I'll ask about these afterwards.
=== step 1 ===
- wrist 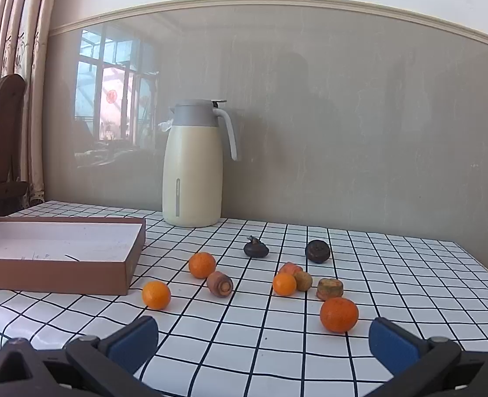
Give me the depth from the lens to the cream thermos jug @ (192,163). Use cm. I'd estimate 67.5 centimetres.
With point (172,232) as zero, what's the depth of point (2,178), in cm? Point (2,178) sits 13.0 centimetres further back.
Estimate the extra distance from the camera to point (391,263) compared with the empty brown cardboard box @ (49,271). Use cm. That's about 18.7 centimetres.
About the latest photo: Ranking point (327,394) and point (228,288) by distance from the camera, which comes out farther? Point (228,288) is farther.
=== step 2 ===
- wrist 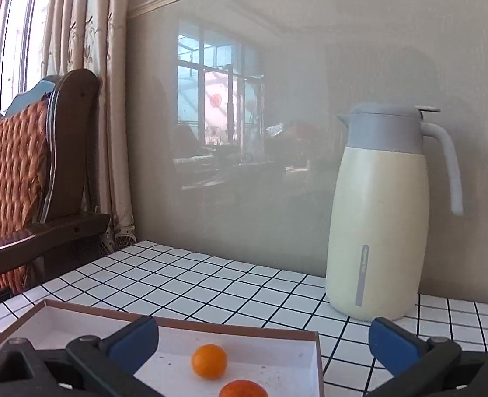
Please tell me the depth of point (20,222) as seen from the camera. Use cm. I'd estimate 61.9 centimetres.
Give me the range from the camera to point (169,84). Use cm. Depth: 65.8 centimetres.
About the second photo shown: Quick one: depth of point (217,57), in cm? Point (217,57) sits about 59.3 centimetres away.
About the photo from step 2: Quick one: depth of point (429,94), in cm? Roughly 42.1 centimetres.
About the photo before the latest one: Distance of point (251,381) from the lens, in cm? 25.1 centimetres, roughly.
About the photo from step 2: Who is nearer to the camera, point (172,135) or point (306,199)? Point (306,199) is nearer.
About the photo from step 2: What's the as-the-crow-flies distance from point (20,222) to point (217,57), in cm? roughly 55.6 centimetres
